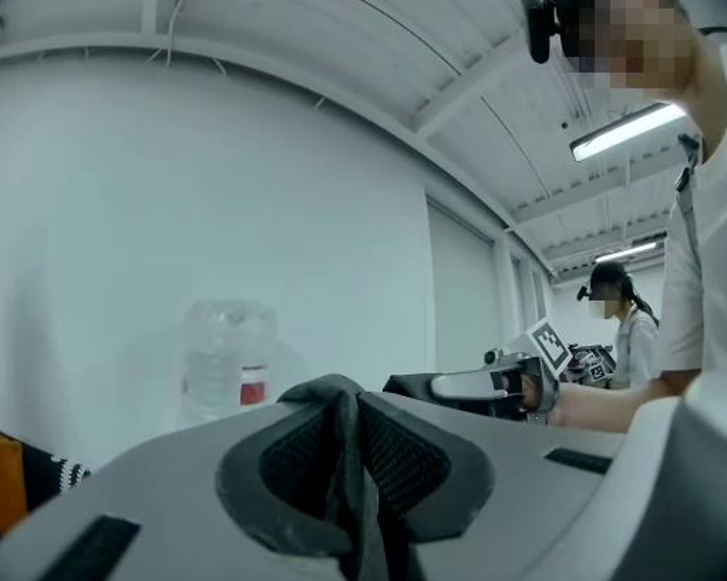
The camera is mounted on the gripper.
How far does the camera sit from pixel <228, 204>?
81.0 centimetres
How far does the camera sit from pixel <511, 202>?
239.2 centimetres
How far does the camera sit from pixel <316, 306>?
94.7 centimetres
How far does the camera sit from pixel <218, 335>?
45.9 centimetres
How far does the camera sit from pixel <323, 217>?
107.7 centimetres
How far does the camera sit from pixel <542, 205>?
222.7 centimetres
